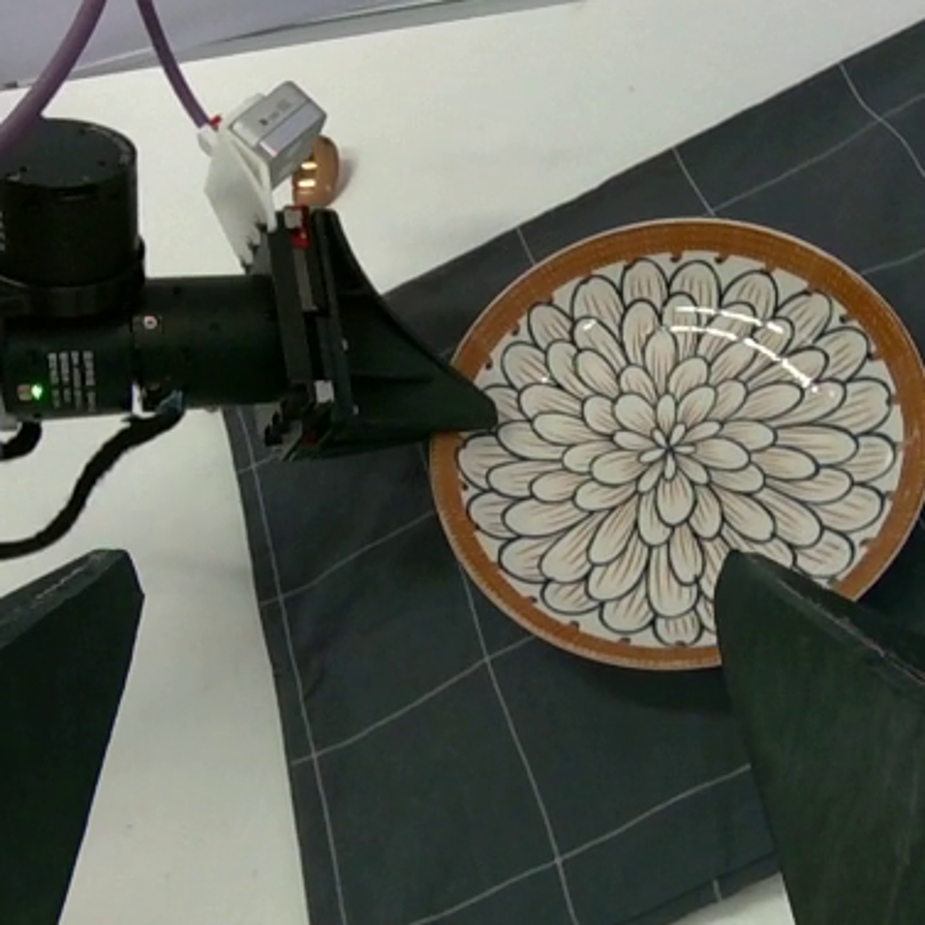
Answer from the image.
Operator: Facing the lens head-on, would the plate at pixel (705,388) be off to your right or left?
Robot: left
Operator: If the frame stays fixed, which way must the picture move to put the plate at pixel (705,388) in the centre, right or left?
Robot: left
